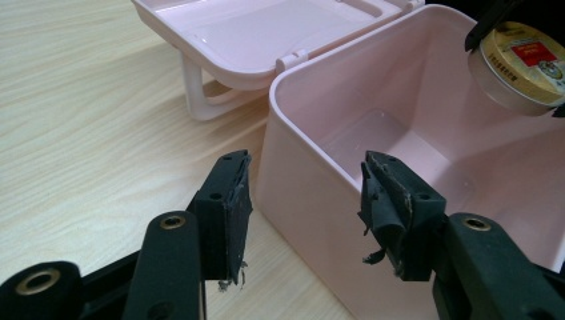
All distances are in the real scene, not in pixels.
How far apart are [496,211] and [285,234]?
218 millimetres

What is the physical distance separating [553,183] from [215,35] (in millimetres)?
304

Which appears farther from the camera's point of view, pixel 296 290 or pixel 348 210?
pixel 296 290

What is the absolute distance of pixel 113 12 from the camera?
1.186ft

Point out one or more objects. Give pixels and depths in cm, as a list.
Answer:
- tin (524, 66): 18.9 cm

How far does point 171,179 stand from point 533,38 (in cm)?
30.2

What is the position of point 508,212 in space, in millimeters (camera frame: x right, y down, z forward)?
(217, 50, 275)

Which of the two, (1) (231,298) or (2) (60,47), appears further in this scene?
(2) (60,47)

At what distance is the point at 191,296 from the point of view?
51 millimetres

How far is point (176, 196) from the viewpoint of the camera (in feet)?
0.806

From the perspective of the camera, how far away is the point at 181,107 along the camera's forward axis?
0.299m

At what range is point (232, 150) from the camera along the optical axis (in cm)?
28.2

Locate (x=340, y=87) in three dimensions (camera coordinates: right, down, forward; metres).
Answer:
(0.047, -0.059, 0.237)

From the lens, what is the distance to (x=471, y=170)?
307 millimetres

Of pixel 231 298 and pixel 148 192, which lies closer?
pixel 231 298

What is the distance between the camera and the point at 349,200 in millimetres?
143

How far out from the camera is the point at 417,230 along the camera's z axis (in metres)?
0.075

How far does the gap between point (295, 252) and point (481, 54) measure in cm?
20.2
